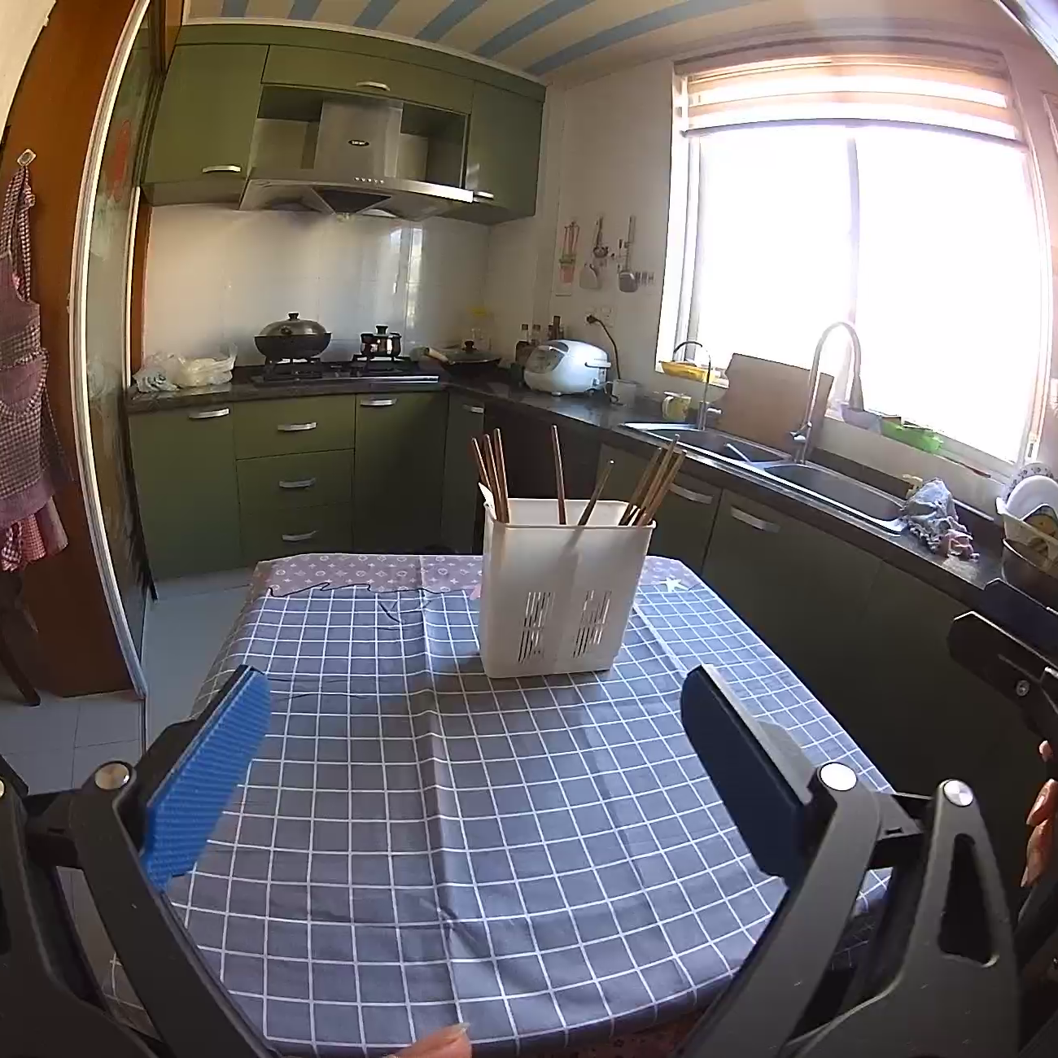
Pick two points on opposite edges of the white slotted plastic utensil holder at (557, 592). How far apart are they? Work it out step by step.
Actual size ≈ 14.0 cm
Edges: (481, 582), (637, 584)
Apparent size = sqrt((637 - 481)^2 + (584 - 582)^2) = 156 px
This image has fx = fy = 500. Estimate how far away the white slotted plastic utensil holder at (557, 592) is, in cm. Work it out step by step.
Depth = focal length * actual size / apparent size = 500 * 14.0 / 156 = 44.9 cm
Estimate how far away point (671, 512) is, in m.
1.136
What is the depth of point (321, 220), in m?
1.918
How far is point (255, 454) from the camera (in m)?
1.713
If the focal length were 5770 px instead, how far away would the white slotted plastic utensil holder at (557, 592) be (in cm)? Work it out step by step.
Depth = focal length * actual size / apparent size = 5770 * 14.0 / 156 = 517.8 cm
